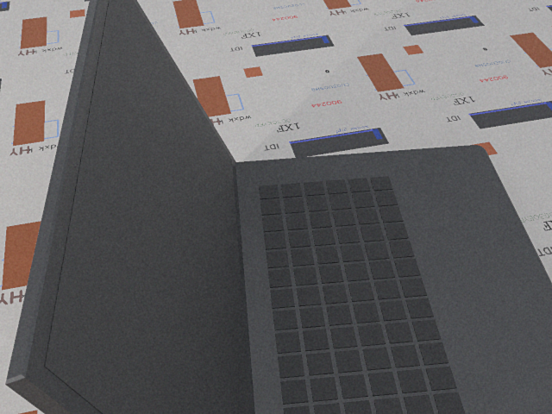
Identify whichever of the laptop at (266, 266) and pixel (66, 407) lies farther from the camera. the laptop at (266, 266)
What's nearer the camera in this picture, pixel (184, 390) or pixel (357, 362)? pixel (184, 390)
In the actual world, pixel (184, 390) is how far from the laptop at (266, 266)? 18.6 centimetres
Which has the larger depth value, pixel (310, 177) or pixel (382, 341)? pixel (310, 177)
